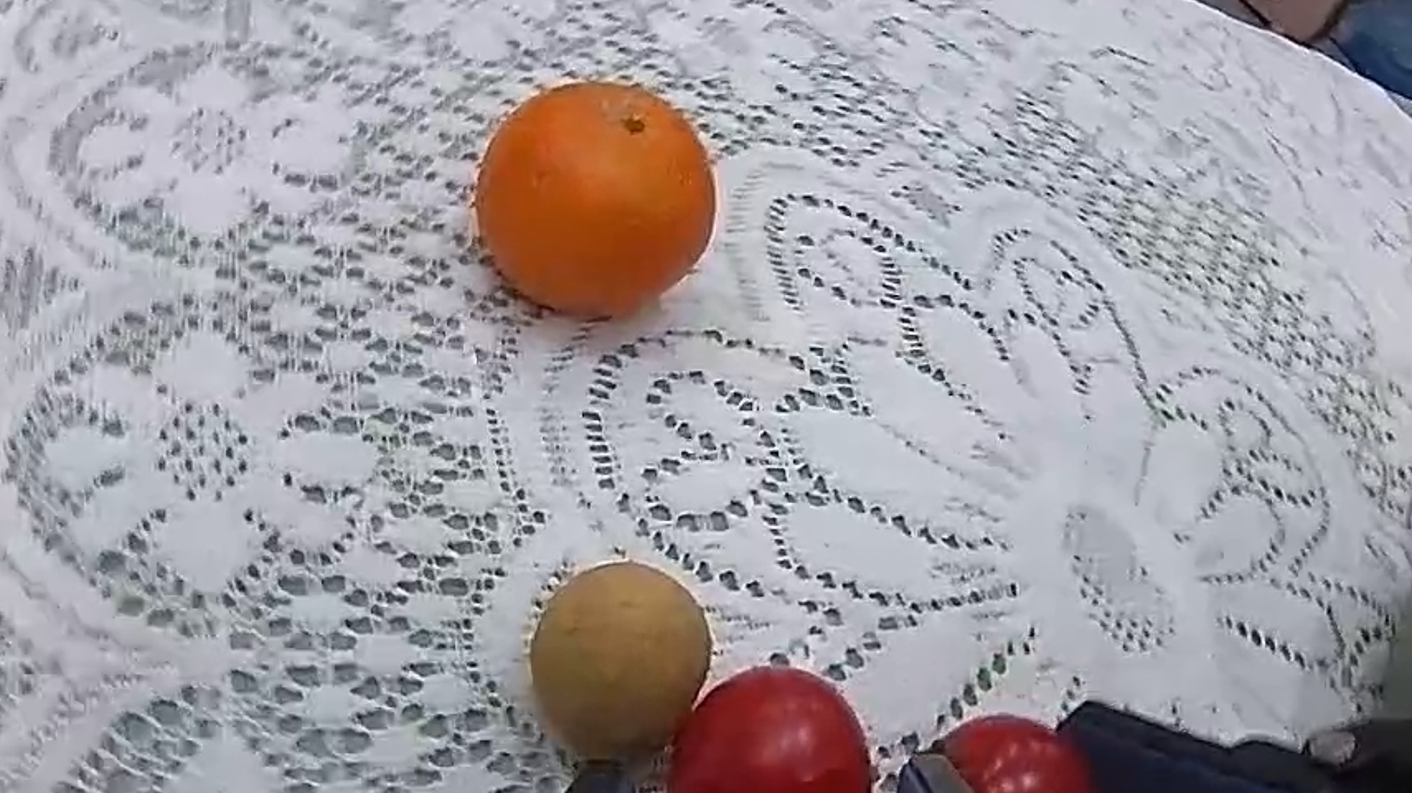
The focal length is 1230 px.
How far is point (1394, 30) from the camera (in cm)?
216.4
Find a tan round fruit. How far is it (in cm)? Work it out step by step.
Position in the image: (617, 660)
Opposite edges: (530, 671), (712, 653)
Span in the image = sqrt((712 - 530)^2 + (671 - 653)^2) = 183 px
Physical span ≈ 2.6 cm
Distance from the camera = focal length * physical span / span in the image = 1230 * 2.6 / 183 = 17.5 cm
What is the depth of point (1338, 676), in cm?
27.3
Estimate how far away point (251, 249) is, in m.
0.204
